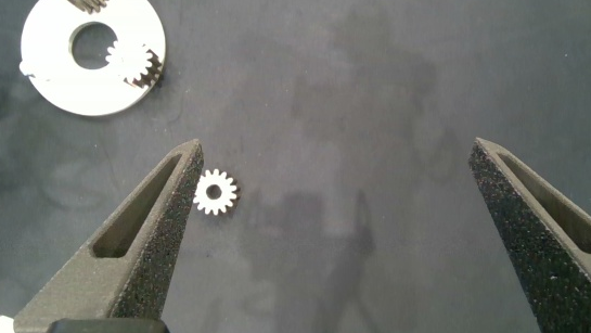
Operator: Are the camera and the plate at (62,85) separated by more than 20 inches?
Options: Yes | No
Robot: No
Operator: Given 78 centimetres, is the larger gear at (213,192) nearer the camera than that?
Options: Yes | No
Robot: Yes
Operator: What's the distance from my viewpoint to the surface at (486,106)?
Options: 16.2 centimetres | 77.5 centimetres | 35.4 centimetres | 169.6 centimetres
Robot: 35.4 centimetres
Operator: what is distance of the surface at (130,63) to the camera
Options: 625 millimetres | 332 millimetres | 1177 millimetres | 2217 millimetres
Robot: 332 millimetres
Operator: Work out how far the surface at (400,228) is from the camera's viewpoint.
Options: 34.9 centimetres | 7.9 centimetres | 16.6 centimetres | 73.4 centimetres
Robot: 34.9 centimetres
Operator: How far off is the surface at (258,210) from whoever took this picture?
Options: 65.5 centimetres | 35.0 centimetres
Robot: 35.0 centimetres
